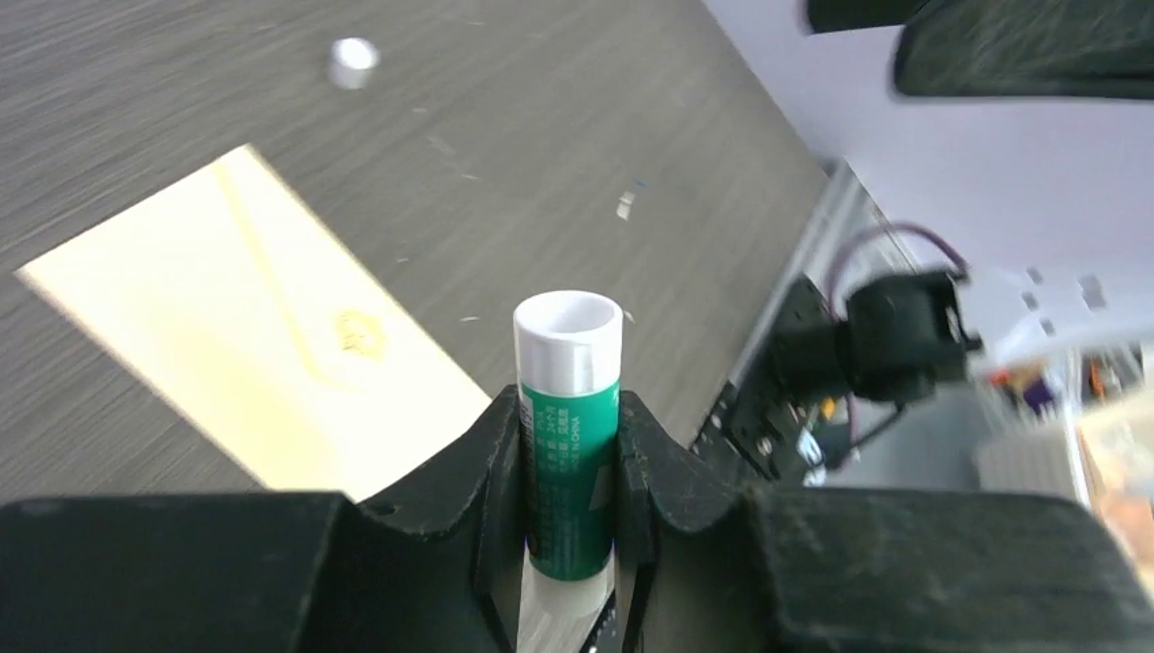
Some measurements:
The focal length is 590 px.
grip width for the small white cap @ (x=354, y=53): 2.6 cm
